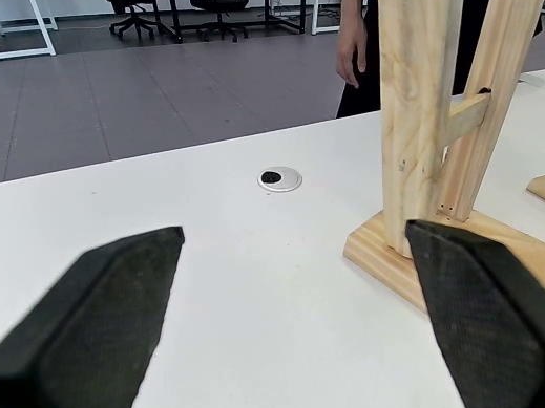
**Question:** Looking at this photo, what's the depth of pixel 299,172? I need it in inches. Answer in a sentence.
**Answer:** Relative to the camera, pixel 299,172 sits at a depth of 17.6 inches.

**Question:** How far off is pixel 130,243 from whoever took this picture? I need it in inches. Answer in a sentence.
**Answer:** The distance between the camera and pixel 130,243 comes out to 2.9 inches.

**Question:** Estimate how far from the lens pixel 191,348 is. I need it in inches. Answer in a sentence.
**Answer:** Judging by eye, pixel 191,348 is 9.6 inches from the camera.

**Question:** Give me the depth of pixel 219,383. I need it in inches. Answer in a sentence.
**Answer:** The estimated depth of pixel 219,383 from the camera is 8.9 inches.

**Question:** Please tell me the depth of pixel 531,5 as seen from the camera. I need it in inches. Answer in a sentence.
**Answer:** The range from the camera to pixel 531,5 is 8.7 inches.

